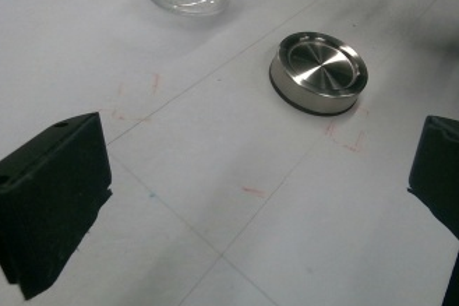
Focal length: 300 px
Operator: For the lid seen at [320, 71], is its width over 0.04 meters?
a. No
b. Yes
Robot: b.
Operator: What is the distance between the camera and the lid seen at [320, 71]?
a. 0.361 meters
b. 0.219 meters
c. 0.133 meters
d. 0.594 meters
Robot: b.
